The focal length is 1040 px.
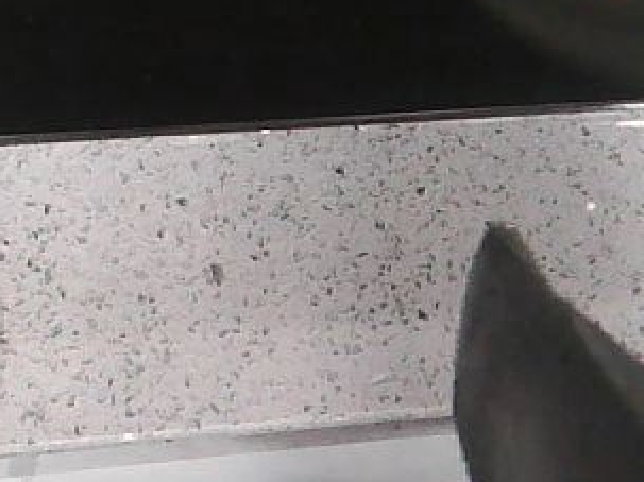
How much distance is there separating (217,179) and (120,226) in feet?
0.104

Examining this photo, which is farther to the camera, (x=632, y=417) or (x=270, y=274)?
(x=270, y=274)

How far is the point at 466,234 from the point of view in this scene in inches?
12.24

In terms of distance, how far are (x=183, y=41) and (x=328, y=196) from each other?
0.216 feet

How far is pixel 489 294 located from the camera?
0.118 metres

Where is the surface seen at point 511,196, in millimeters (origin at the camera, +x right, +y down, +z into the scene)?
(56, -14, 317)

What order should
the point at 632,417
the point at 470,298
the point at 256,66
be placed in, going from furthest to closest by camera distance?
the point at 256,66
the point at 470,298
the point at 632,417

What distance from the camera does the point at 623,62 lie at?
1.098 ft

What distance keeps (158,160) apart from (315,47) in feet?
0.201

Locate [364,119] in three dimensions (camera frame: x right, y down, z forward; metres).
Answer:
(0.013, -0.037, 0.316)

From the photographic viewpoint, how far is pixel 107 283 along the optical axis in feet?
0.952

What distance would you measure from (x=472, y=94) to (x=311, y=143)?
0.053 metres

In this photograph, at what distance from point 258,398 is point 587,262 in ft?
0.343

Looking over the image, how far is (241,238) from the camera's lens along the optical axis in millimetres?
300

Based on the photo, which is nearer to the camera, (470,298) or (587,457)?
(587,457)

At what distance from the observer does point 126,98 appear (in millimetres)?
306

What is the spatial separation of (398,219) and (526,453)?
0.205 m

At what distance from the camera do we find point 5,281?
286 millimetres

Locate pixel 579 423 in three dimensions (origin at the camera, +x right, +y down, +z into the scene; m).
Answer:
(0.022, 0.016, 0.096)

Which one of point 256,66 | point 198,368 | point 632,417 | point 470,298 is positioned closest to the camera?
point 632,417

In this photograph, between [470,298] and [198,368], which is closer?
[470,298]

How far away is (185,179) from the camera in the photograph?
0.304m

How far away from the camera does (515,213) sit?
0.315 metres
